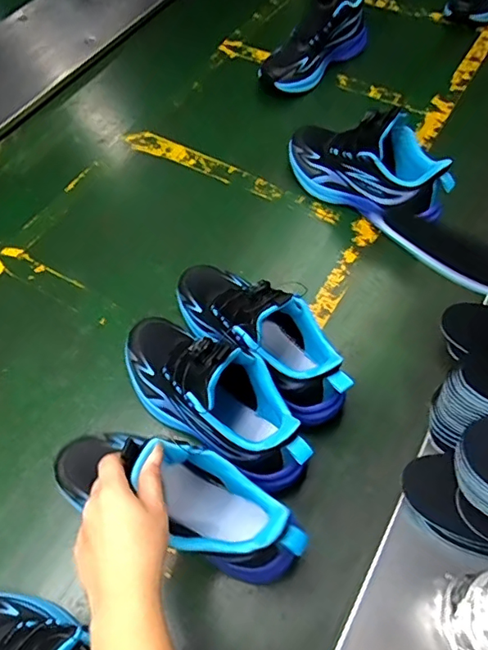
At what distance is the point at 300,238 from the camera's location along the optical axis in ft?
2.390

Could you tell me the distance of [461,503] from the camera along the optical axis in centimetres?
46.6

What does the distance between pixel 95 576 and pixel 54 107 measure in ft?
2.555

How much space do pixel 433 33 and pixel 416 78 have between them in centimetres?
8.8

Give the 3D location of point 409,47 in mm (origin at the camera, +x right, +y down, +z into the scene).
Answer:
(332, -556, 1022)

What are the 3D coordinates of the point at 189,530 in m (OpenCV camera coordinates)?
(-0.053, 0.198, 0.493)

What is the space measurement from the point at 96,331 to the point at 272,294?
0.256 m

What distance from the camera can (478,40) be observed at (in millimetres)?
949

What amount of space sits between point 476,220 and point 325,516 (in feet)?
1.684

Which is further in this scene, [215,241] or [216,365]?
[215,241]

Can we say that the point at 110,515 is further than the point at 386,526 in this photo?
No

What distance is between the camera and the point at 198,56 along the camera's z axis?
0.929 m

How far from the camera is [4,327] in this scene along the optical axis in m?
0.651

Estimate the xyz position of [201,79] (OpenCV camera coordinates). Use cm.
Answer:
(-7.7, -44.1, 91.9)

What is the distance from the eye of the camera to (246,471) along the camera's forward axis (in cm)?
49.7

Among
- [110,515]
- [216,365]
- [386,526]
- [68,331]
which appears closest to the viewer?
[110,515]

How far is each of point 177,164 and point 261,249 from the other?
21.5 centimetres

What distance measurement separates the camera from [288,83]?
847 mm

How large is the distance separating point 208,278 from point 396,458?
29.7 centimetres

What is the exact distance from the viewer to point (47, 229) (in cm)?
73.7

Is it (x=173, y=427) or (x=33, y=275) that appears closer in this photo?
(x=173, y=427)

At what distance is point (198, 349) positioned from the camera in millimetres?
469

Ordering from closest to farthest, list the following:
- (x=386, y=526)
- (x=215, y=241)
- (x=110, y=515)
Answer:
(x=110, y=515) → (x=386, y=526) → (x=215, y=241)
